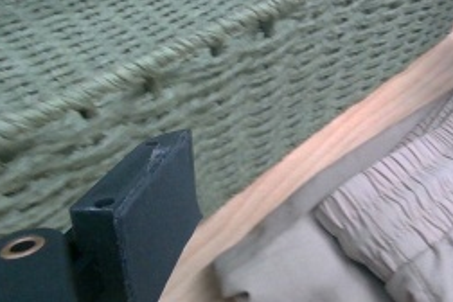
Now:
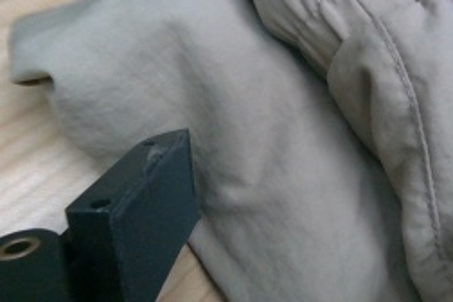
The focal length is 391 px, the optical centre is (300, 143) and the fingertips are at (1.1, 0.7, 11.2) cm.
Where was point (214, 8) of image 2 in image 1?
[319, 247]
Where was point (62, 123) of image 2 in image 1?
out of view
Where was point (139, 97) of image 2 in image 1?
out of view
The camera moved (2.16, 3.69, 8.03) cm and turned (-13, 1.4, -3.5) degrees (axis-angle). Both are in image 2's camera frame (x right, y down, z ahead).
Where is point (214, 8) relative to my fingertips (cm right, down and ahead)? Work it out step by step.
In image 1: (319, 247)
Lens distortion: small
With the camera's turn undone = (319, 247) rotated by (13, -1.4, 3.5) degrees = (305, 157)
Parallax in y = 157 - 8 = 149 px
Pixels from centre = 157 - 143 = 14 px
Depth = (focal length · move down - pixels from centre · move ahead) / parallax = (391 · 3.69 - 14 · 8.03) / 149 = (1442.79 - 112.42) / 149 = 1330.37 / 149 = 8.9 cm
Right of the camera = (x - centre x) · depth / focal length = (214 - 300) · 8.9 / 391 = -2.0 cm
Down from the camera = (y - centre y) · depth / focal length = (8 - 143) · 8.9 / 391 = -3.1 cm
From the fingertips = (right, down, depth) - fingertips = (-2.0, -3.1, 8.9) - (1.1, 0.7, 11.2) = (-3.1, -3.8, -2.3) cm
Between the fingers? no
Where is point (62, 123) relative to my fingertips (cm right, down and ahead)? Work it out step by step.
In image 1: out of view, so can't triangulate
Depth by eye ≈ 8.1 cm
Right of the camera = (x - centre x) · depth / focal length = (62 - 300) · 8.1 / 391 = -4.9 cm
Down from the camera = (y - centre y) · depth / focal length = (123 - 143) · 8.1 / 391 = -0.4 cm
From the fingertips = (right, down, depth) - fingertips = (-4.9, -0.4, 8.1) - (1.1, 0.7, 11.2) = (-6.0, -1.1, -3.1) cm
Between the fingers? no
